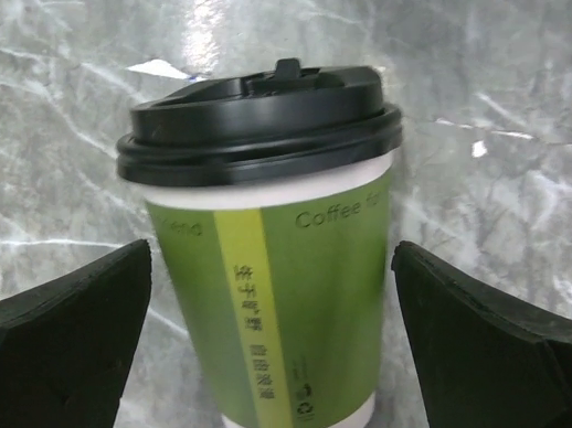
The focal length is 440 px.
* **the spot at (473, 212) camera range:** 19cm
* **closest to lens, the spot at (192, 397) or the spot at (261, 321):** the spot at (261, 321)
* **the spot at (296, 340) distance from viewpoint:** 12cm
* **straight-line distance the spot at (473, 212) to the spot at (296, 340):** 11cm
